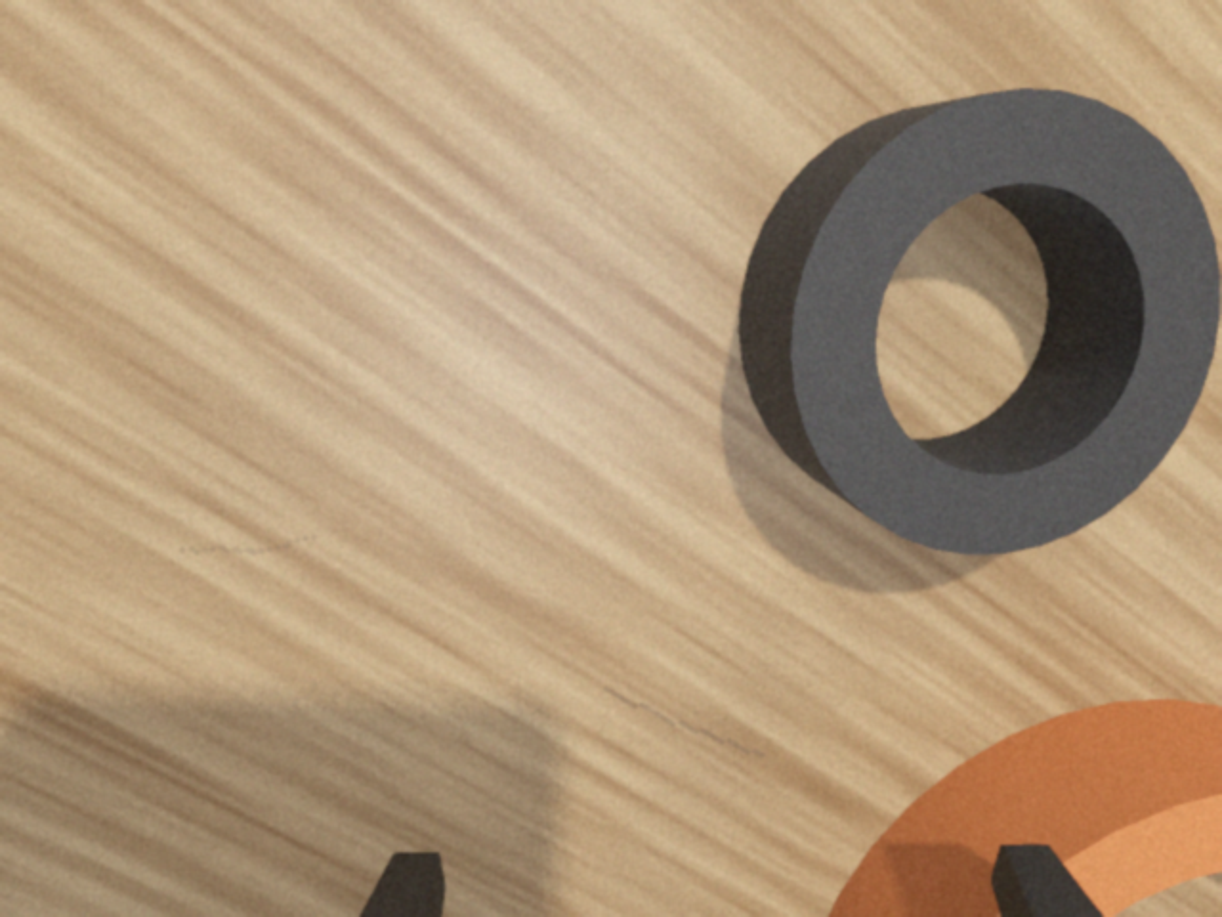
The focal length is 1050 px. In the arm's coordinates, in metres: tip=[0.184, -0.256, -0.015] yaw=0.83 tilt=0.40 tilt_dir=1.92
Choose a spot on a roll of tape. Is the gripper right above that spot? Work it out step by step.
Roll of tape: pixel (1087, 362)
Where the gripper would land: (679, 781)
Offset right in the picture ≈ 0.049 m
Offset up in the picture ≈ 0.057 m
Picture right, in the arm's axes = (cos(yaw), sin(yaw)) = (cos(0.83), sin(0.83)) = (0.675, 0.738)
Picture up, in the arm's axes = (-sin(yaw), cos(yaw)) = (-0.738, 0.675)
Move = offset right × picture right + offset up × picture up = 0.049 × (0.675, 0.738) + 0.057 × (-0.738, 0.675) = (-0.009, 0.075) m
Target = tip + move = (0.184, -0.256) + (-0.009, 0.075) = (0.175, -0.181) m
Length of the move = √((-0.009)² + 0.075²) = 0.076 m
Lined up (within 0.02 m)? 0.076 ≥ 0.02, so no
